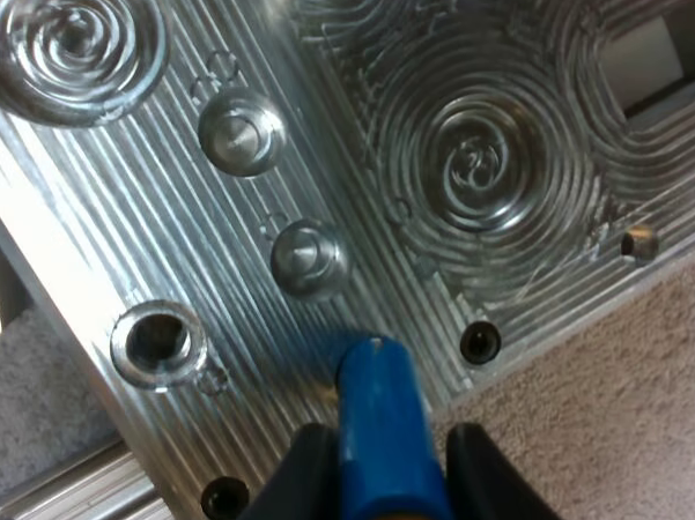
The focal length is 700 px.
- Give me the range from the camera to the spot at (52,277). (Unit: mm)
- That's 142 mm.
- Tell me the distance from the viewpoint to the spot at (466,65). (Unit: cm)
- Close to 15.9 cm.
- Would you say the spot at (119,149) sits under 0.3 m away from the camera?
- Yes.
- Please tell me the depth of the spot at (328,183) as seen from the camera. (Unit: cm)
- 15.4 cm or so.
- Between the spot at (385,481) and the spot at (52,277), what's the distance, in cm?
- They're about 8.4 cm apart.
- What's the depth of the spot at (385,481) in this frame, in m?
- I'd say 0.094 m.
